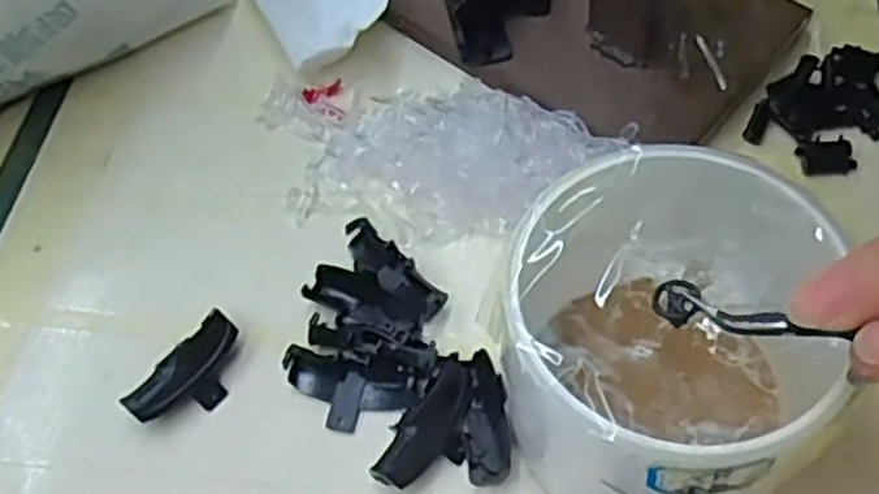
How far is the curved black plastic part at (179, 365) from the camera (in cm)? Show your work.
Endpoints: (139, 421), (236, 326)
Actual size ≈ 4.3 cm
Apparent size = √((236 − 139)² + (421 − 326)²) = 136 px
Focal length ≈ 880 px
Depth = focal length × actual size ÷ apparent size = 880 × 4.3 ÷ 136 = 27.8 cm
